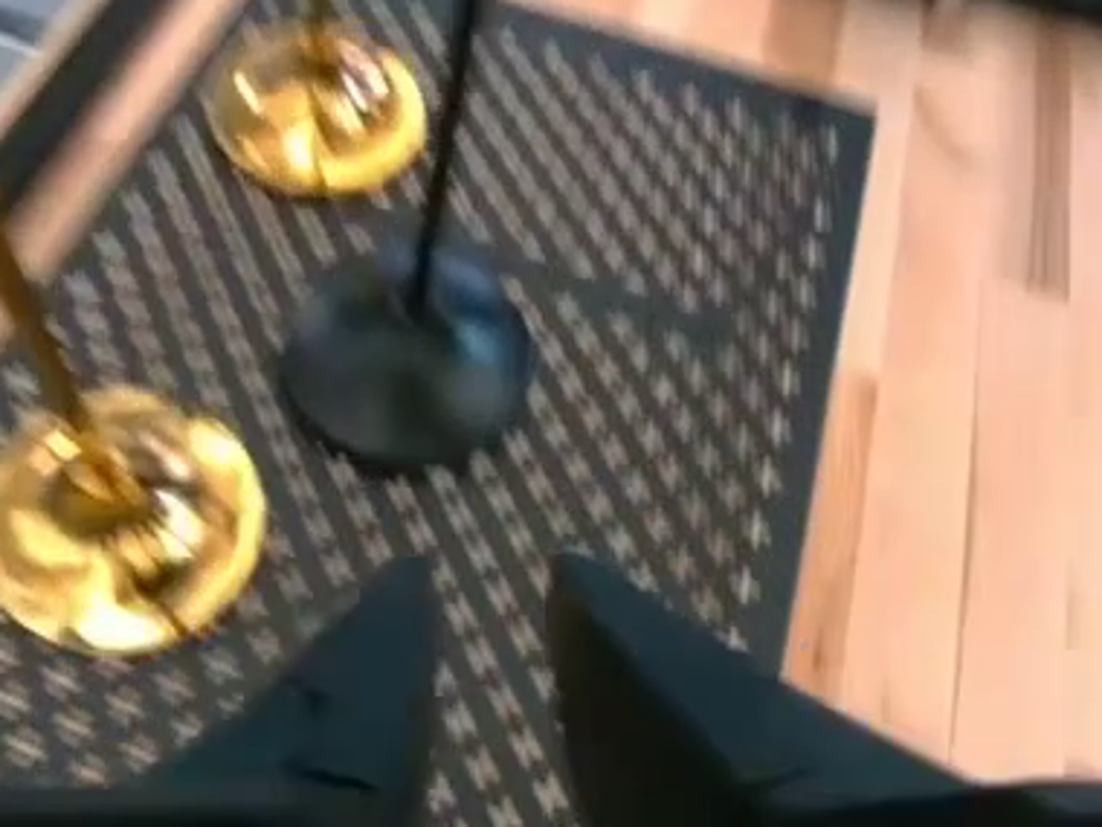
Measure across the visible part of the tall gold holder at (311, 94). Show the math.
Actual span: about 5.7 cm
Edge pixels: (210, 116), (362, 38)
Span in the image = sqrt((362 - 210)^2 + (116 - 38)^2) = 171 px
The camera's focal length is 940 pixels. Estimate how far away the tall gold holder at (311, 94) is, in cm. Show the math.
Distance from the camera = focal length * actual span / span in the image = 940 * 5.7 / 171 = 31.3 cm
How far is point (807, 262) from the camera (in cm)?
30.1
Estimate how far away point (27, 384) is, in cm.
25.5
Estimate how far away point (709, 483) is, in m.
0.27
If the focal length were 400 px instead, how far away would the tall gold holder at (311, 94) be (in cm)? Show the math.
Distance from the camera = focal length * actual span / span in the image = 400 * 5.7 / 171 = 13.3 cm
